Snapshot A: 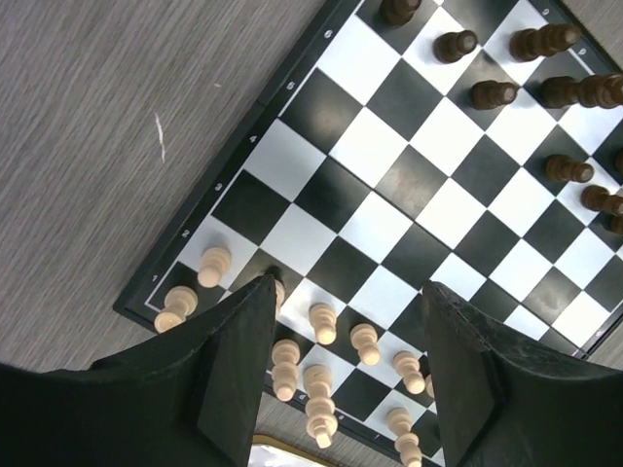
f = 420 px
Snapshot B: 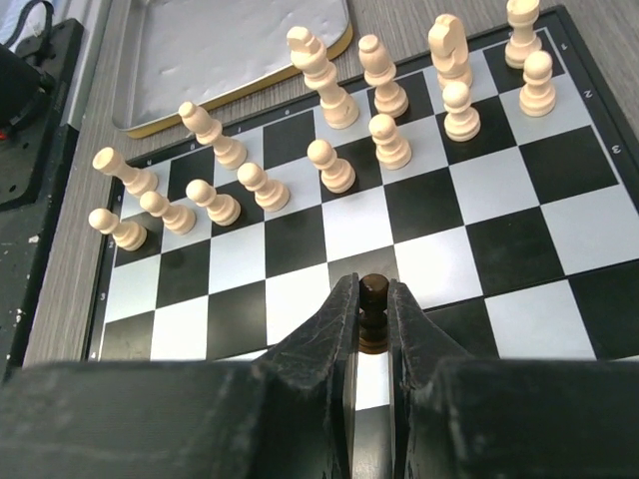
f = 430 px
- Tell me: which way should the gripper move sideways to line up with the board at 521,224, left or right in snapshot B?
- right
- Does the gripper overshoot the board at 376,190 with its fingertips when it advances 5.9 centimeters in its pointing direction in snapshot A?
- nope
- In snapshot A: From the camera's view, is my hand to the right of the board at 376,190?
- nope
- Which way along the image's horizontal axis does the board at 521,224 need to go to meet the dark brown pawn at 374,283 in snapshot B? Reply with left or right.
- left
